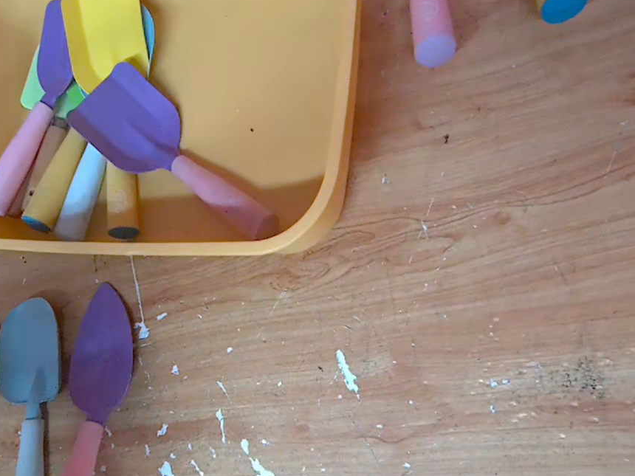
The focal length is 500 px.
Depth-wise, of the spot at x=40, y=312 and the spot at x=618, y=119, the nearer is the spot at x=618, y=119.
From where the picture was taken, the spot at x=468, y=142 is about 34.8 cm away.
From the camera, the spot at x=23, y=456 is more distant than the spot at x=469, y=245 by 5.3 cm.
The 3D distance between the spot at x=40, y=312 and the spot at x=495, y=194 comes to 38.2 cm.
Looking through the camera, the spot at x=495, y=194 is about 33.5 cm away.
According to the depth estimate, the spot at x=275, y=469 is 33.5 cm from the camera.
